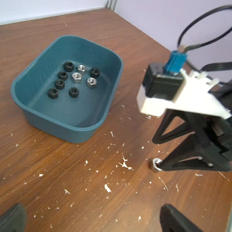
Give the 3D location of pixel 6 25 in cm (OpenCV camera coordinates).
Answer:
(-33.7, -26.1, 39.9)

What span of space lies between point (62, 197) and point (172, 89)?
204 mm

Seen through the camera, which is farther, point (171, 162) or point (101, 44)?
point (101, 44)

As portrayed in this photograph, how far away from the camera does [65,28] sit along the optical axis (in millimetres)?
496

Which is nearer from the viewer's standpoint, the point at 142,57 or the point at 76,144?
the point at 76,144

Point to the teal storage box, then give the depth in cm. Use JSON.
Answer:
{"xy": [59, 127], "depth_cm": 20.9}

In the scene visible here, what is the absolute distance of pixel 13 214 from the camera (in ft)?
0.221

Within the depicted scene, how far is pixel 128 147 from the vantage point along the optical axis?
298 mm

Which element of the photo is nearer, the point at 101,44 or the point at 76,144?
the point at 76,144

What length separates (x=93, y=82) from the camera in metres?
0.367

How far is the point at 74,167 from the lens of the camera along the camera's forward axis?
234 mm

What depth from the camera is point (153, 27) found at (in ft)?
2.225

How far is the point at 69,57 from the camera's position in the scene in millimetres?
382

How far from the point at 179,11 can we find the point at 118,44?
260 millimetres

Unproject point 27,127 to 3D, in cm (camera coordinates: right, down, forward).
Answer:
(-16.8, 2.0, 24.1)

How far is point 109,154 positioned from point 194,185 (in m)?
0.180

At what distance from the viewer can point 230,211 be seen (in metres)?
0.305

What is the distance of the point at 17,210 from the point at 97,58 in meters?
0.370
